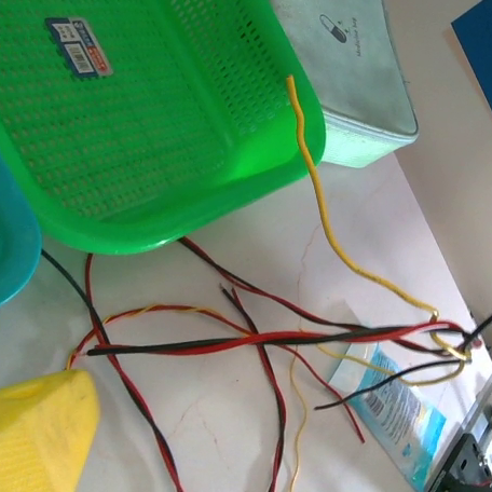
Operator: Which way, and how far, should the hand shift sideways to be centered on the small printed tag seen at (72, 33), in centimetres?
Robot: left by 19 cm
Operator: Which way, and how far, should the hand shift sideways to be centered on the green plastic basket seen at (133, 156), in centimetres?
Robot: left by 14 cm
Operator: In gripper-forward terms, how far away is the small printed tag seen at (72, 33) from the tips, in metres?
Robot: about 0.32 m
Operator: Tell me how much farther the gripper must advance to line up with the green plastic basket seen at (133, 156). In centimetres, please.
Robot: about 28 cm
